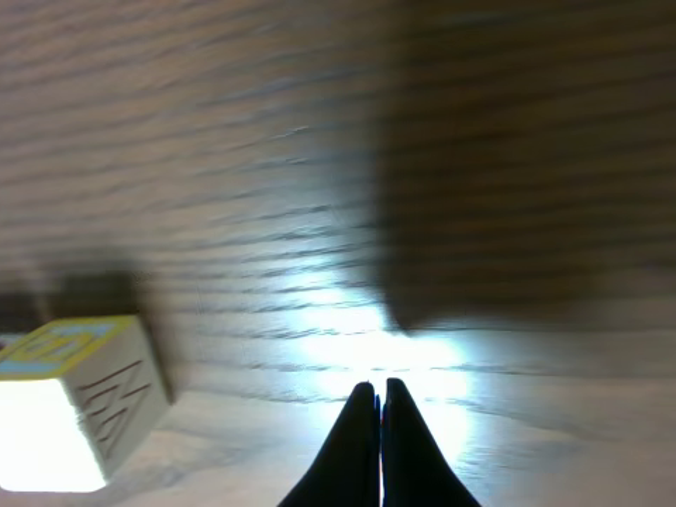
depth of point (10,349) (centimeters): 12.1
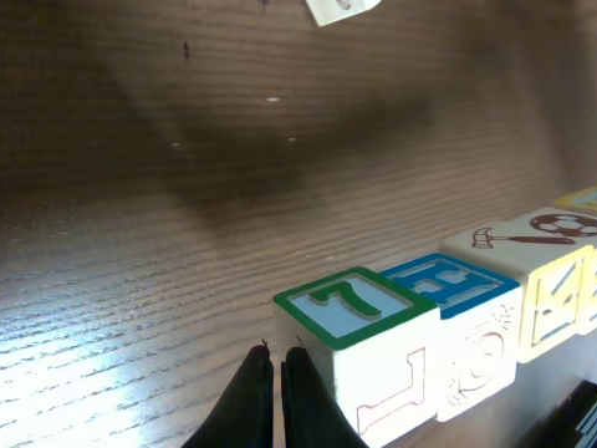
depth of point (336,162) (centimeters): 18.5
